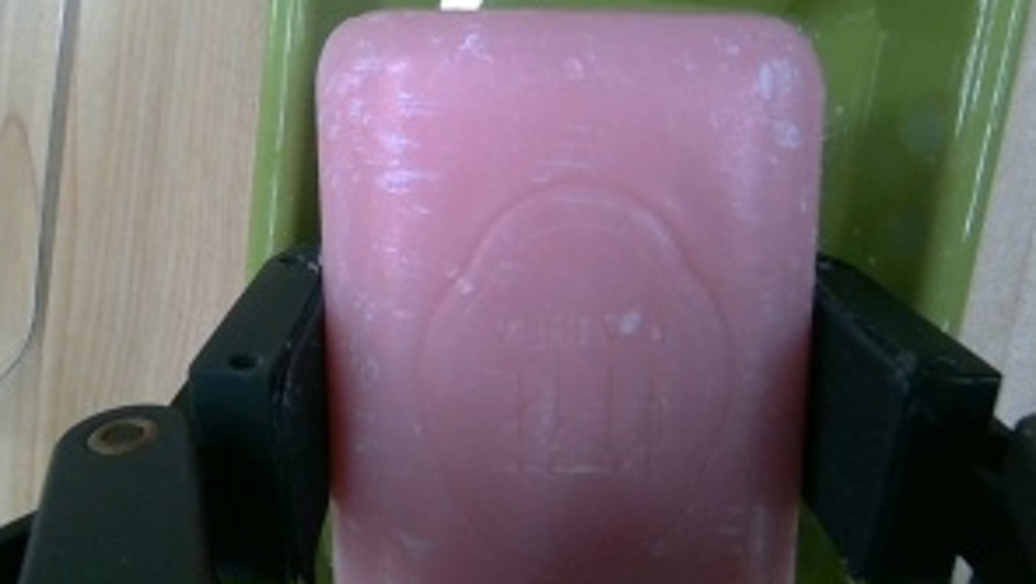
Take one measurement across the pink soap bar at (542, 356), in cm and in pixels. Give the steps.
Real size ≈ 4.7 cm
Endpoints: (327, 356), (806, 356)
Apparent size = 806 − 327 = 479 px
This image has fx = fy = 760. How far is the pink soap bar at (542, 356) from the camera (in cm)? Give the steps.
Depth = focal length × real size / apparent size = 760 × 4.7 / 479 = 7.5 cm
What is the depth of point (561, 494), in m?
0.071
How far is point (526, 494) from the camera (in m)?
0.071
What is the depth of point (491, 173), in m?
0.067
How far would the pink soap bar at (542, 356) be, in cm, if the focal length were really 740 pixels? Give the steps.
Depth = focal length × real size / apparent size = 740 × 4.7 / 479 = 7.3 cm
